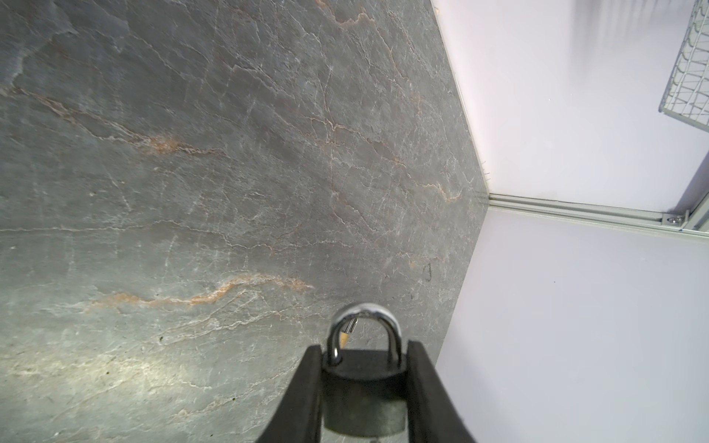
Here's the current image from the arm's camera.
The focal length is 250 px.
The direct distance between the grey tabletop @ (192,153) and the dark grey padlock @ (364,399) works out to 18.6 cm.
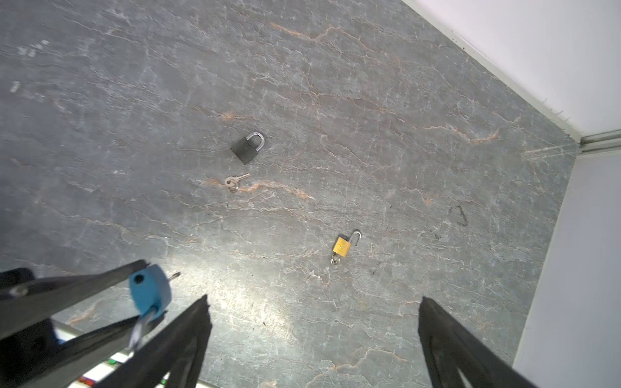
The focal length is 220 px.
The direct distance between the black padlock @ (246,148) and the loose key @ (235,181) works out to 5.2 cm.
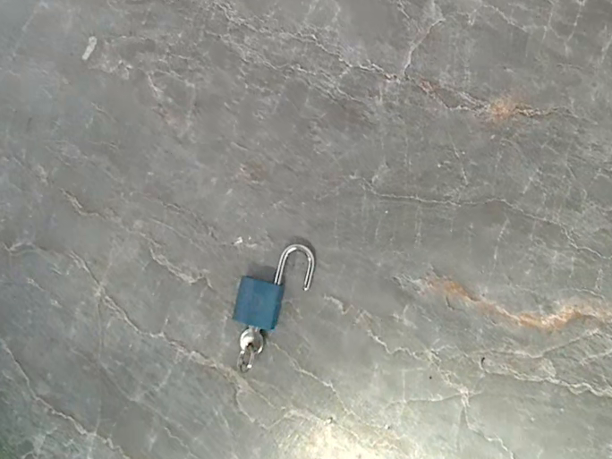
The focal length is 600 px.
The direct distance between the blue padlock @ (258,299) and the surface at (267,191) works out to 6.0 cm.
